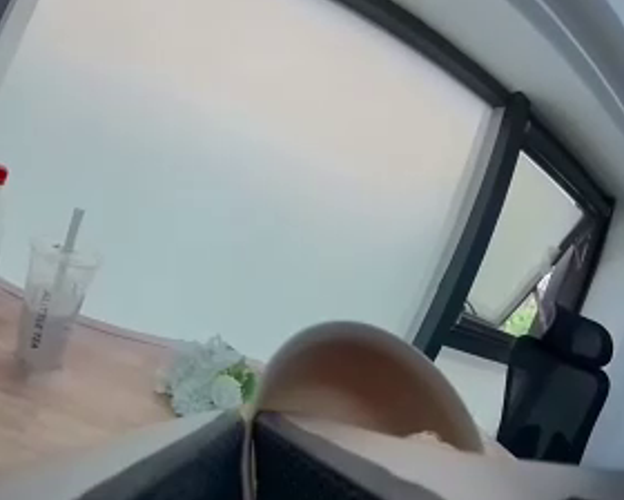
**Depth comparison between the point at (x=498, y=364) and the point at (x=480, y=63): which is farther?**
point at (x=498, y=364)

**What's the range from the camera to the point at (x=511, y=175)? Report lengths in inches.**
45

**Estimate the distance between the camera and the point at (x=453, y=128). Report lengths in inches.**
44

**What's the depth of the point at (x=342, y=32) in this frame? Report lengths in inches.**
36

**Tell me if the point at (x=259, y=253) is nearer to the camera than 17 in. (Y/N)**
N.

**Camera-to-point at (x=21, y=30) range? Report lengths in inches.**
23

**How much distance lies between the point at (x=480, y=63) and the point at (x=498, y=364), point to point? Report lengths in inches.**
48

